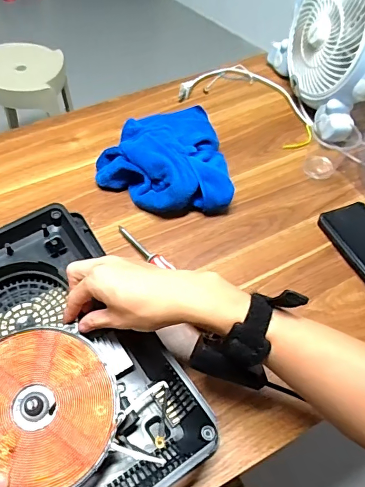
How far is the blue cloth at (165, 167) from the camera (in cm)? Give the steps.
Edge pixels: (95, 167), (228, 167)
Real span ≈ 20.4 cm
Span in pixels = 228 - 95 = 133 px
Focal length ≈ 410 px
Depth = focal length * real span / span in pixels = 410 * 20.4 / 133 = 62.9 cm
